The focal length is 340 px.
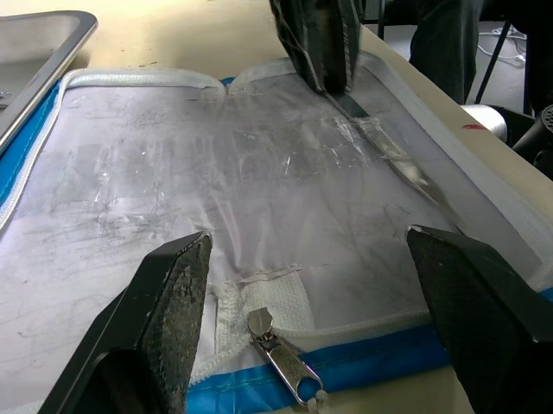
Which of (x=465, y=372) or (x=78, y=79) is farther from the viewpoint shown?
(x=78, y=79)

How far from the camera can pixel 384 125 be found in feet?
0.48

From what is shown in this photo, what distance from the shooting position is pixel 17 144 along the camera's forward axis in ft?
0.48

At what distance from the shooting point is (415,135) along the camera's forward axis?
13.9 centimetres

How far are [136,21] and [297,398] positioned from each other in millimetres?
322

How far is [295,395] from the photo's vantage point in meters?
0.08

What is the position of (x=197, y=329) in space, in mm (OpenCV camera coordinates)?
(-20, 31, 84)

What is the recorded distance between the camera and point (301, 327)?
0.290 feet

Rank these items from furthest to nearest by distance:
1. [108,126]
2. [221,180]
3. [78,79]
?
1. [78,79]
2. [108,126]
3. [221,180]

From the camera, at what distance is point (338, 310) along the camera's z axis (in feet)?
0.30

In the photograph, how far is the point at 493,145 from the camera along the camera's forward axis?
0.13 meters

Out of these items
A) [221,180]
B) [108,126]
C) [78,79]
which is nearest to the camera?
[221,180]

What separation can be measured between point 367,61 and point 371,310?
0.478 feet

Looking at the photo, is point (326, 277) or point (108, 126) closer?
point (326, 277)

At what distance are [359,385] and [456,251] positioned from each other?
0.127 feet

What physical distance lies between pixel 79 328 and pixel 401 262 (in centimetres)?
9.0

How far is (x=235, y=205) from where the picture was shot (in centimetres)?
11.9

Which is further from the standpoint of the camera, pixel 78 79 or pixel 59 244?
pixel 78 79

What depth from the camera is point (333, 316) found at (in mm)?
90

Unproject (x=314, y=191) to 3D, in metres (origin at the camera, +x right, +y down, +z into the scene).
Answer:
(0.013, -0.005, 0.122)

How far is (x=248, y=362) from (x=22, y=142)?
0.459 ft

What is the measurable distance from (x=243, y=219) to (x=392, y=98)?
97 millimetres

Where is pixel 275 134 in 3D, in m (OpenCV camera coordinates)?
(-0.001, -0.031, 0.146)
